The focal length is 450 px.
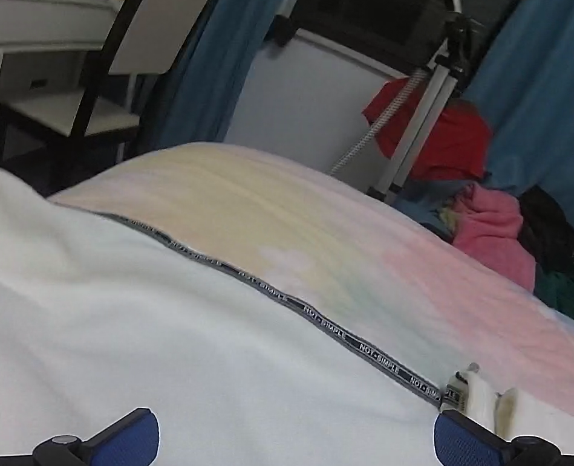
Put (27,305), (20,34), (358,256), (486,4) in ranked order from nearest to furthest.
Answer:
(27,305)
(358,256)
(20,34)
(486,4)

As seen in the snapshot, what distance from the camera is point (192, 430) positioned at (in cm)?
22.2

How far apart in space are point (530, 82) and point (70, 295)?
1772mm

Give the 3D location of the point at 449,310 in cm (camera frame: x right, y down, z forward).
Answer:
(22.3, 10.2, 58.6)

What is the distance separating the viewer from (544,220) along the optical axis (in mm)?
1492

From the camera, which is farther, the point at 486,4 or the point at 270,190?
the point at 486,4

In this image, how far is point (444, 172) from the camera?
146.0 centimetres

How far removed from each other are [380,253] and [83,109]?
106.4 cm

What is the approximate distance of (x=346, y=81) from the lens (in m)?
1.840

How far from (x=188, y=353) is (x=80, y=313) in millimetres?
75

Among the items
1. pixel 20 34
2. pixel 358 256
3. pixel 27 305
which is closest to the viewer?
pixel 27 305

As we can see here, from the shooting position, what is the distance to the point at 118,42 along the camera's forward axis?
3.926 feet

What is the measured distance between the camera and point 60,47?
120.8 centimetres

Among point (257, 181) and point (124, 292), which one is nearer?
point (124, 292)

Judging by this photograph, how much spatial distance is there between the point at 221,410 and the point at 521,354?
486 mm

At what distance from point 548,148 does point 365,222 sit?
1.322 m

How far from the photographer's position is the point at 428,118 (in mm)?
1415

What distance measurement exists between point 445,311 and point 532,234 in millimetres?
1088

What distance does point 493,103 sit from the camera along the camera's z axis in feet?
5.243

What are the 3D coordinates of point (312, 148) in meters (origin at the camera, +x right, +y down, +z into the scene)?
(0.108, -0.368, 1.957)

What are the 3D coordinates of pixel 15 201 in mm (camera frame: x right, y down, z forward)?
(-217, -33, 317)

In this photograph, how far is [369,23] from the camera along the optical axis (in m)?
1.816

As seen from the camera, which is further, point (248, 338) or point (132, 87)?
point (132, 87)
